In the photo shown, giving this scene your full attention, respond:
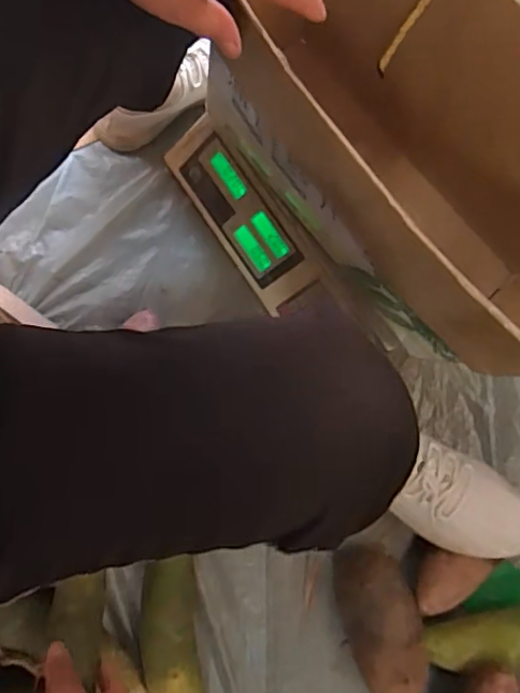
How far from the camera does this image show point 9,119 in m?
0.440

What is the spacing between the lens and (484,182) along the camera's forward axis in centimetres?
55.3

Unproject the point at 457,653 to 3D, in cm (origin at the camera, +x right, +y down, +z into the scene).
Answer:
(19.8, 30.0, 69.9)

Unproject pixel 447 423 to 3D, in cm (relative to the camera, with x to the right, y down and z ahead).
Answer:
(21.8, 7.7, 74.8)

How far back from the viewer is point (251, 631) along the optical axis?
0.734 meters

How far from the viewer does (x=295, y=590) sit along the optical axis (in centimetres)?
73.1

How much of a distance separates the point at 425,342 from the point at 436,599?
296mm

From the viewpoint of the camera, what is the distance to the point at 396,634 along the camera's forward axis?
66.7cm

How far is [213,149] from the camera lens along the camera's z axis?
26.14 inches

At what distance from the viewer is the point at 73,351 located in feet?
1.299

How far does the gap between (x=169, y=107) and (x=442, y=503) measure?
0.512 meters

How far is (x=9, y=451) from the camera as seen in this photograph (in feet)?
1.142

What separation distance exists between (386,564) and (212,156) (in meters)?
0.489

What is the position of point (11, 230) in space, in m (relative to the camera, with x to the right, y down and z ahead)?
(-0.306, -0.149, 0.702)

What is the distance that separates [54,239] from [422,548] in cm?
56.3

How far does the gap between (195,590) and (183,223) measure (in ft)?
1.338

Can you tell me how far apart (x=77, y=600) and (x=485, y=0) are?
24.07 inches

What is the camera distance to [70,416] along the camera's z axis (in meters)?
0.349
